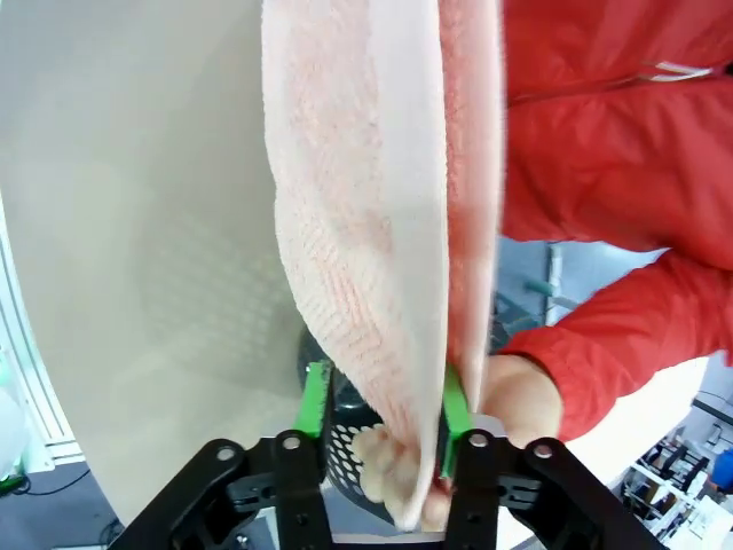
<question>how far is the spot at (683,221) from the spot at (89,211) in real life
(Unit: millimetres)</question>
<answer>626</answer>
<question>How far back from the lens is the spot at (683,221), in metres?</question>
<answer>0.305</answer>
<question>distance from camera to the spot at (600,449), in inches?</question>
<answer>39.4</answer>
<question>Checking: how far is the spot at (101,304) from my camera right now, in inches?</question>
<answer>17.0</answer>
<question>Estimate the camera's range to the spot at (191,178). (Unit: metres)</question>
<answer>0.441</answer>
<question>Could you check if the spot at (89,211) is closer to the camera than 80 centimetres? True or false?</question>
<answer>True</answer>
